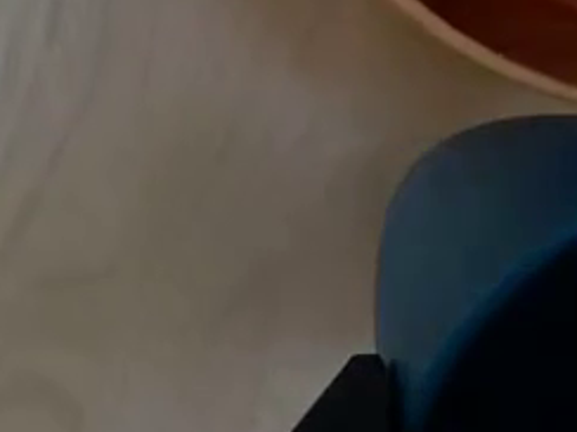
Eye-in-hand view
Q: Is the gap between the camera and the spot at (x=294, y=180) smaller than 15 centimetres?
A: No.
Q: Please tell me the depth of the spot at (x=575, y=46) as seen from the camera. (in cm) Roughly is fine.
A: Its depth is about 15 centimetres.
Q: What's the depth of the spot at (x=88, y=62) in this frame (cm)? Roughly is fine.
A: I'd say 19 centimetres.
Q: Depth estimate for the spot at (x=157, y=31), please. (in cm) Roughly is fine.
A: I'd estimate 19 centimetres.
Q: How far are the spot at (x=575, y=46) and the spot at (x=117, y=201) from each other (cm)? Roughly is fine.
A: Just about 11 centimetres.
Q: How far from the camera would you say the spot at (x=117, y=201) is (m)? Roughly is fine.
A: The spot at (x=117, y=201) sits about 0.19 metres away.
